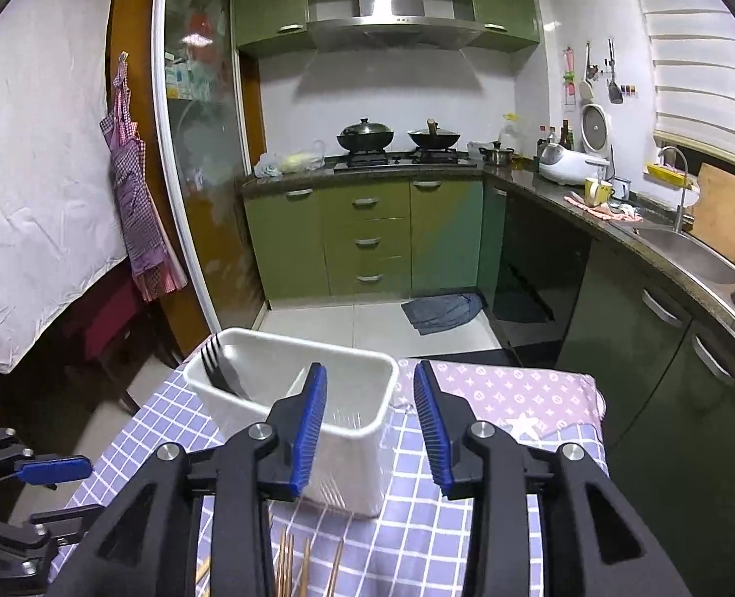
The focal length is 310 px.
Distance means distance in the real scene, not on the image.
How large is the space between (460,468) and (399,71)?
6.983 ft

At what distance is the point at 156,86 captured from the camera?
686mm

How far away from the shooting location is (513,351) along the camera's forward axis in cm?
131.7

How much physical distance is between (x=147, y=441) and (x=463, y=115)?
220.0cm

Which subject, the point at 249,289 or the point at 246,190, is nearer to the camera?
the point at 246,190

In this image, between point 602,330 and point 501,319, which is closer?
point 602,330

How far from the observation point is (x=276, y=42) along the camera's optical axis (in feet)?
4.126

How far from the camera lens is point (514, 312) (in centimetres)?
128.8

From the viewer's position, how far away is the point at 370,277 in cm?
176.5

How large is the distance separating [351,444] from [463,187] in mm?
1558

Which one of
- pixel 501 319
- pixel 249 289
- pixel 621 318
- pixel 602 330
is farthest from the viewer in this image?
pixel 249 289

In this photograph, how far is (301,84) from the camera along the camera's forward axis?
161.8 centimetres

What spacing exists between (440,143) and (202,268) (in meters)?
1.360

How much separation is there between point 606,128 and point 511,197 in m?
0.613

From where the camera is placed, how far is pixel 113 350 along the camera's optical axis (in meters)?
1.012

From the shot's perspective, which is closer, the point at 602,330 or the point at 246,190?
the point at 602,330

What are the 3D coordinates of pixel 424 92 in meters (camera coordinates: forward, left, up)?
(1.651, -0.370, 1.325)

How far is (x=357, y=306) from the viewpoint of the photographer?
6.138 ft

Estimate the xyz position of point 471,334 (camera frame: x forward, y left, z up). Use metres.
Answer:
(1.574, -0.549, -0.192)

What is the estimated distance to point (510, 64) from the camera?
1509 mm

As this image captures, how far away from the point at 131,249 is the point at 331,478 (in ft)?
4.083

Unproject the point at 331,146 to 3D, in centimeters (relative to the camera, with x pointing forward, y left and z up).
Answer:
(182.9, 23.3, 98.6)

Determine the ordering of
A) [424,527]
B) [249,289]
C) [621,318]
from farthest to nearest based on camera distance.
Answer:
[249,289] > [621,318] > [424,527]
